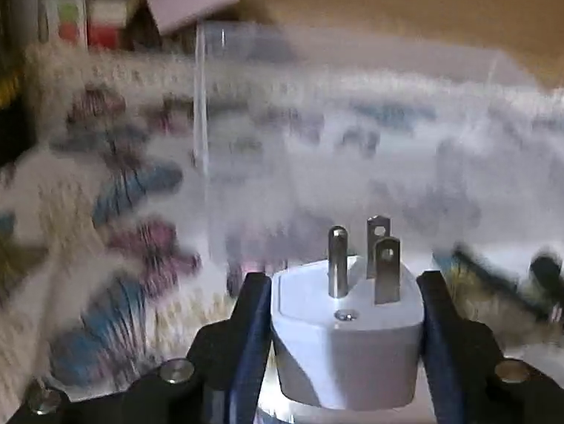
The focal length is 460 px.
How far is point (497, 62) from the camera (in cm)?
37.9
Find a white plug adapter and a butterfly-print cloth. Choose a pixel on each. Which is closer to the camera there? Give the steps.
White plug adapter: pixel (347, 318), depth ≈ 9.7 cm
Butterfly-print cloth: pixel (75, 275), depth ≈ 20.1 cm
Compare the depths: 9.7 < 20.1
Closer: white plug adapter
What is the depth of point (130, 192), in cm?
25.5
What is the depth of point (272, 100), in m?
0.378
